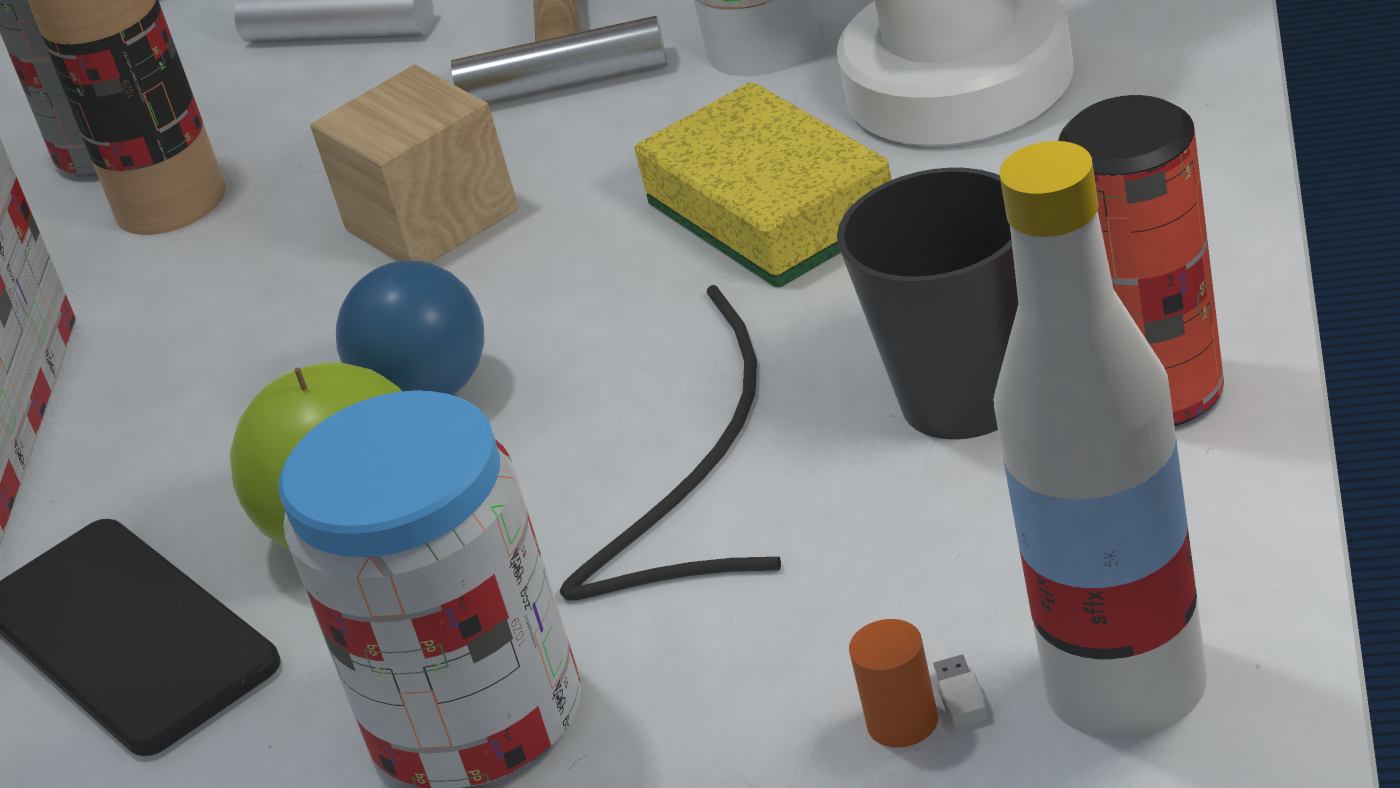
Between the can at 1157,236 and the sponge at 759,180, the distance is 260 millimetres.
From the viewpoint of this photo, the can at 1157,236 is 1090 millimetres away.
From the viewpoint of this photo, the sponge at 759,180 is 1298 millimetres away.
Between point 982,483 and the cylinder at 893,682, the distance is 154 millimetres.
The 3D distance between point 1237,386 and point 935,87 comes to 247 millimetres.
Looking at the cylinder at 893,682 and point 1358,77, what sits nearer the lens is the cylinder at 893,682.
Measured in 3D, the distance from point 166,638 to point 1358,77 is 2129 millimetres.
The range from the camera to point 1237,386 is 1163 millimetres.
